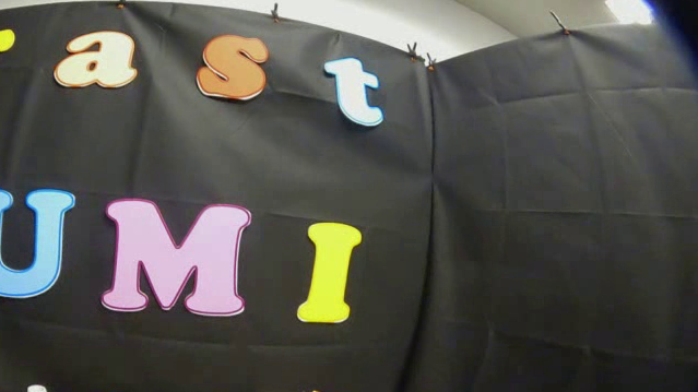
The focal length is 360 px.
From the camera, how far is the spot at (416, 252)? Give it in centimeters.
124.3 centimeters
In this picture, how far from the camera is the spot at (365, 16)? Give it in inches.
66.1 inches
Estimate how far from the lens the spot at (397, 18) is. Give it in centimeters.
180.4 centimeters
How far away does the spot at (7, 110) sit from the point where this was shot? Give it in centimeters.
63.6 centimeters
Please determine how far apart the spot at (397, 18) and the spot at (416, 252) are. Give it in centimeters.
147.6 centimeters
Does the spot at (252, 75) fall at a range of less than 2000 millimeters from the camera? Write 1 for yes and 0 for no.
1
